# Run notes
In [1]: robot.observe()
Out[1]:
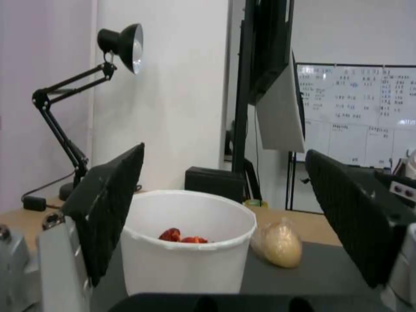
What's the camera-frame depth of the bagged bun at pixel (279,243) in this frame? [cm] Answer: approx. 42.4 centimetres
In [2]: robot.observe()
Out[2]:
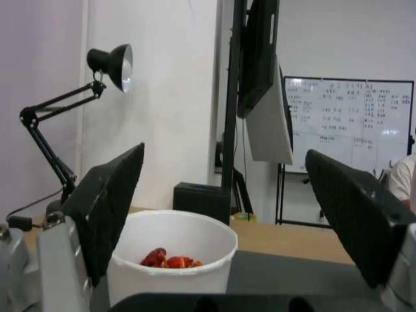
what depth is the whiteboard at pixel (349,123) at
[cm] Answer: approx. 273.8 centimetres
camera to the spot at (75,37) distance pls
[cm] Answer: approx. 86.0 centimetres
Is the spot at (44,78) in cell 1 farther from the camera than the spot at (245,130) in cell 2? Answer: no
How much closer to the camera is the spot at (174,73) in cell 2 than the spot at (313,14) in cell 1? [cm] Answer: 181.1 centimetres
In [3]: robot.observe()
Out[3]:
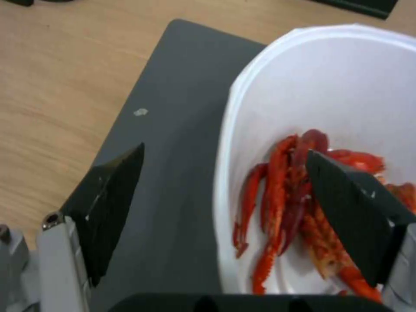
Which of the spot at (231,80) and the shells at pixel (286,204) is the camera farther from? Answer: the spot at (231,80)
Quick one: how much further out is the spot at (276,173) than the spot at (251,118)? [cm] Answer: approx. 2.5 centimetres
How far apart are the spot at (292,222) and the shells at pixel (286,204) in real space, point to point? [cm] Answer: approx. 1.2 centimetres
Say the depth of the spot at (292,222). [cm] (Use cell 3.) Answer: approx. 15.9 centimetres
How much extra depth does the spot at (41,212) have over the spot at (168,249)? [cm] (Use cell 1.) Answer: approx. 31.6 centimetres
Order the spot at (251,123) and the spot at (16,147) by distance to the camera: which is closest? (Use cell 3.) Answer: the spot at (251,123)
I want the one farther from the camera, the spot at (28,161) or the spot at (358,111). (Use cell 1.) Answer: the spot at (358,111)
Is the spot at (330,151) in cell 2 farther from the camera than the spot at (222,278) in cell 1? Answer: yes
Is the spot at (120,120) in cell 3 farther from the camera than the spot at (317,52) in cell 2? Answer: no
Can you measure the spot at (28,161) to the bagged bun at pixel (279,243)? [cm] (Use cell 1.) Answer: approx. 103.8 centimetres
